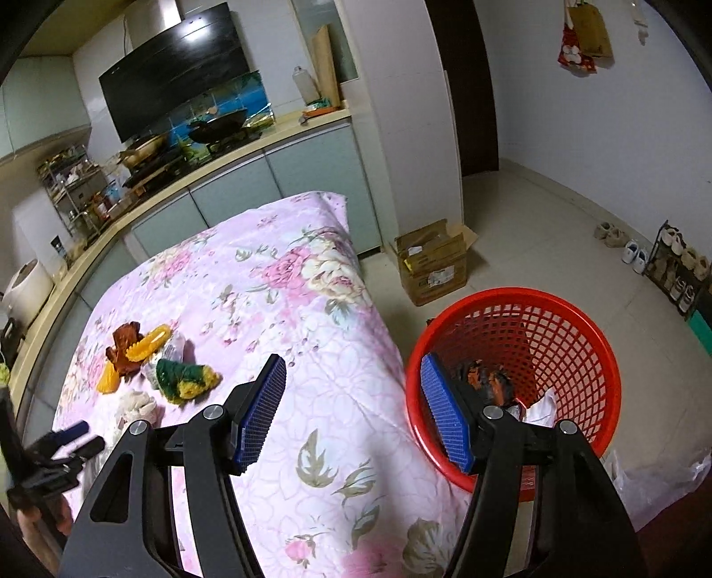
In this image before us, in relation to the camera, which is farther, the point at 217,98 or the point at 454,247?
the point at 217,98

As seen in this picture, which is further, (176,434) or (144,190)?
(144,190)

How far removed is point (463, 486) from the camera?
14.2cm

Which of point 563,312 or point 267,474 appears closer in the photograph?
point 267,474

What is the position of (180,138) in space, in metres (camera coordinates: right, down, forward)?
(-1.023, -0.910, 1.195)

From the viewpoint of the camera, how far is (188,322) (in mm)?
330

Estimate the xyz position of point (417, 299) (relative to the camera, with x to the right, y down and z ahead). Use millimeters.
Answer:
(264, 31, 1120)

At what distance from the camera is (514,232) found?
1.32m

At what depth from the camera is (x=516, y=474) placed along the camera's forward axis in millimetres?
47

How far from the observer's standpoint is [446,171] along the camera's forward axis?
961 millimetres

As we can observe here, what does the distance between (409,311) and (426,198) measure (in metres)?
0.47

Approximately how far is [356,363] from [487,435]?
16.4cm

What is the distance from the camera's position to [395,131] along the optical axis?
818 millimetres

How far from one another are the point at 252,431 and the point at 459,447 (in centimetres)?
6.4

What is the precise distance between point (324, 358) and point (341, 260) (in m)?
0.15

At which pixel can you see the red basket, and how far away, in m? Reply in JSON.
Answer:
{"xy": [579, 320], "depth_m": 0.203}

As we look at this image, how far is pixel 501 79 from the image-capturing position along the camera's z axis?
1376 millimetres

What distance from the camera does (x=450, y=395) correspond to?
84 millimetres
